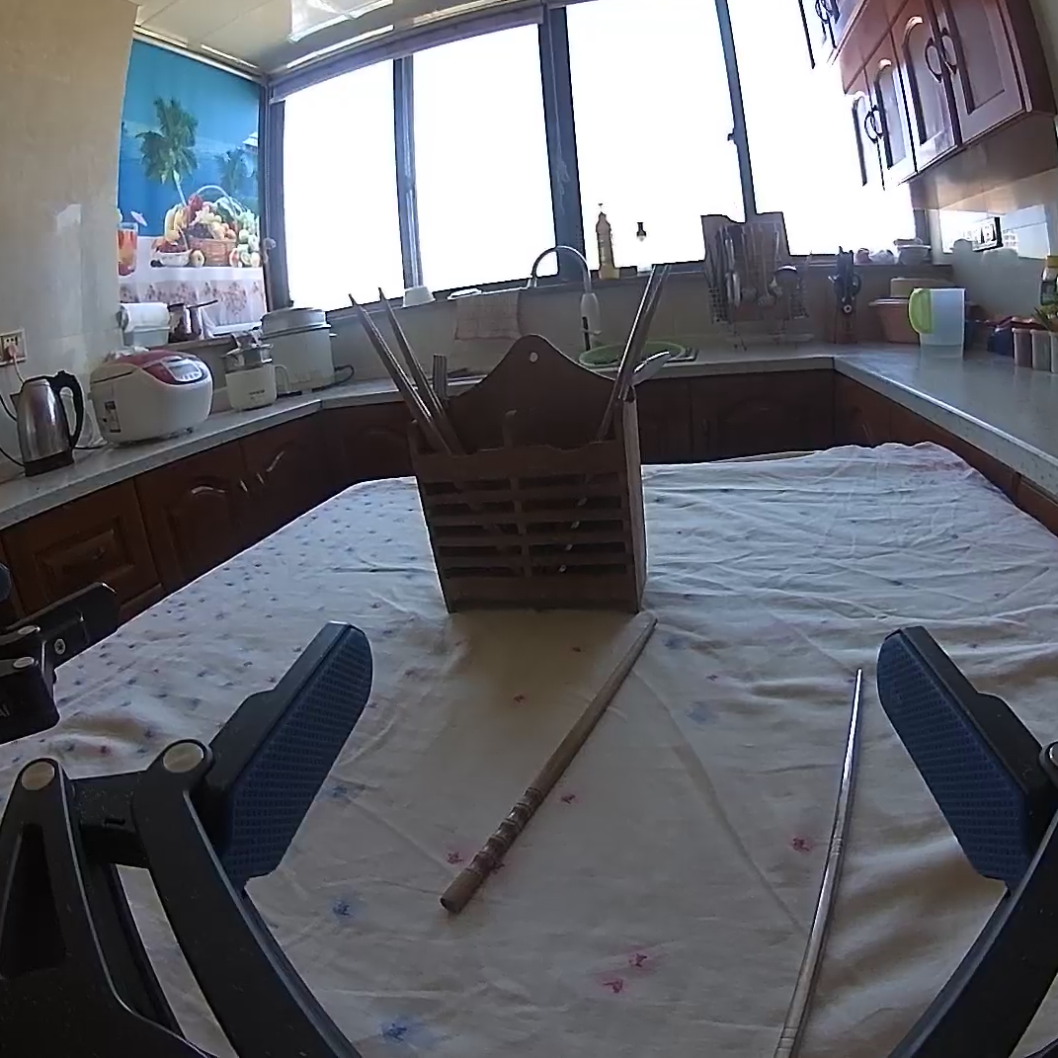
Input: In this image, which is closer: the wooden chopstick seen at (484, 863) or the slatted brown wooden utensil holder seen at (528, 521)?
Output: the wooden chopstick
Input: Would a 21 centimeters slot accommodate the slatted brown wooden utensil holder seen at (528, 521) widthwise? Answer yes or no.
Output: yes
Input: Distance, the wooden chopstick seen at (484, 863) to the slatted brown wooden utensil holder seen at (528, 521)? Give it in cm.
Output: roughly 23.4 centimeters
